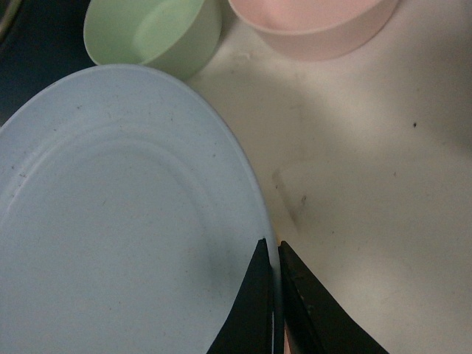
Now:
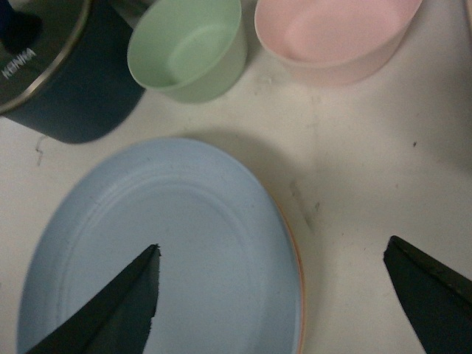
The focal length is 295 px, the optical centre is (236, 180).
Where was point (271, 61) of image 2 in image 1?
[248, 34]
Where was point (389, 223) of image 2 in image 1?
[386, 218]
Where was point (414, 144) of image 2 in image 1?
[415, 124]
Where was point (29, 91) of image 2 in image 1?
out of view
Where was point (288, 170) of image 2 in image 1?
[270, 159]
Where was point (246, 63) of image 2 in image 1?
[221, 38]
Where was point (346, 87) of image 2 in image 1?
[334, 60]
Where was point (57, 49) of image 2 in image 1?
out of view
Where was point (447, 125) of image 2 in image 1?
[452, 100]
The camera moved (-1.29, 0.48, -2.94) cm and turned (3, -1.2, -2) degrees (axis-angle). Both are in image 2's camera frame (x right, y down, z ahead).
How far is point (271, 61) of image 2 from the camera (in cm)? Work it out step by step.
In image 1: (248, 34)
Lens distortion: small
With the camera's turn undone = (248, 34) rotated by (-3, 1.2, 2) degrees = (259, 53)
Disparity in x = 259 - 271 = -12 px
Pixels from centre = 259 - 236 = 23 px
Depth = (focal length * move right - pixels from centre * move ahead) / disparity = (295 * (-1.29) - 23 * (-2.94)) / (-12) = (-380.55 - (-67.62)) / (-12) = -312.93 / (-12) = 26.1 cm
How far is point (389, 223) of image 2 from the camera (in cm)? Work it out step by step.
In image 1: (386, 218)
Lens distortion: small
With the camera's turn undone = (386, 218) rotated by (-3, 1.2, 2) degrees = (393, 240)
Disparity in y = 240 - 223 = 17 px
Pixels from centre = 240 - 180 = 60 px
Depth = (focal length * move down - pixels from centre * move ahead) / disparity = (295 * 0.48 - 60 * (-2.94)) / 17 = (141.6 - (-176.4)) / 17 = 318 / 17 = 18.7 cm
